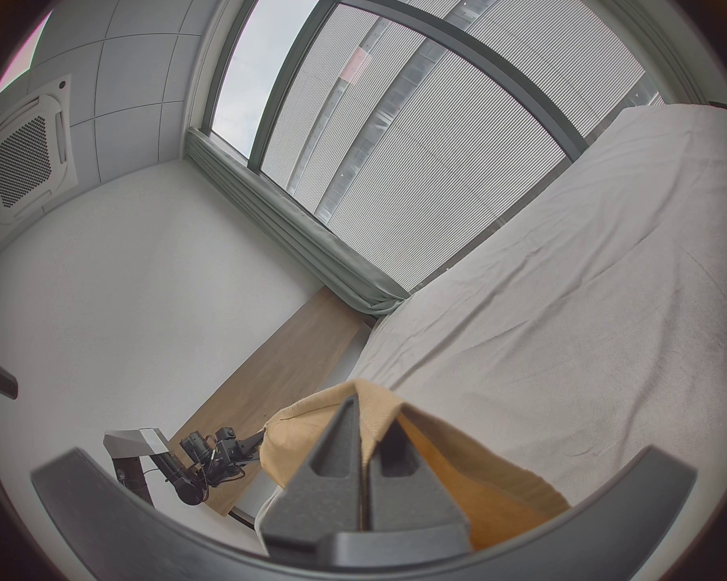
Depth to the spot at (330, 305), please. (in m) 1.43 m
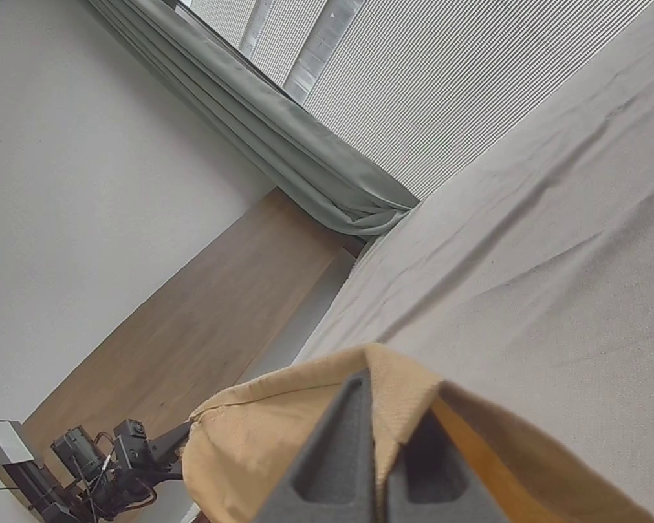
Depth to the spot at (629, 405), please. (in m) 0.16 m
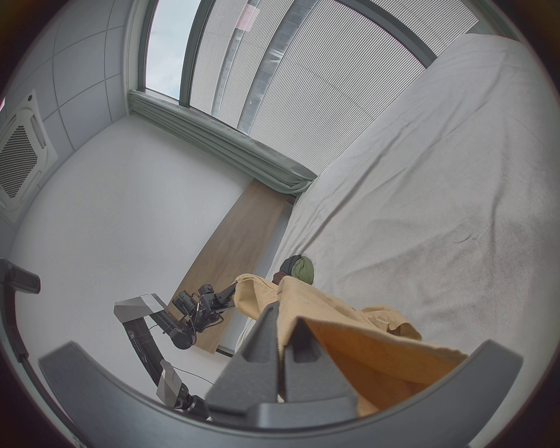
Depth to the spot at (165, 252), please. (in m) 0.91 m
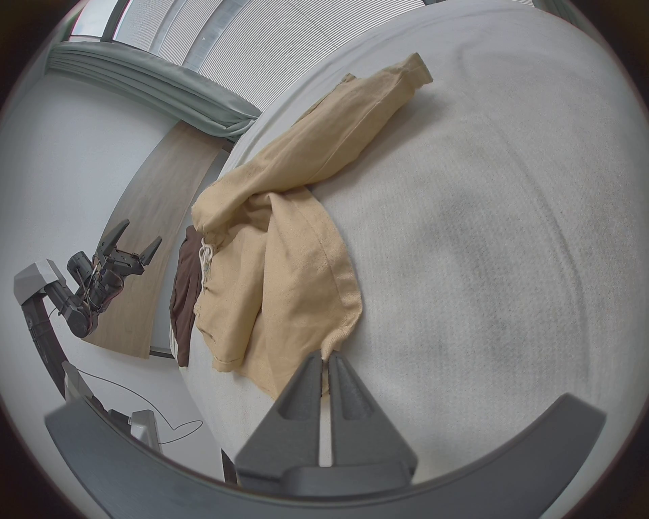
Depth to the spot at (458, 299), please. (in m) 0.07 m
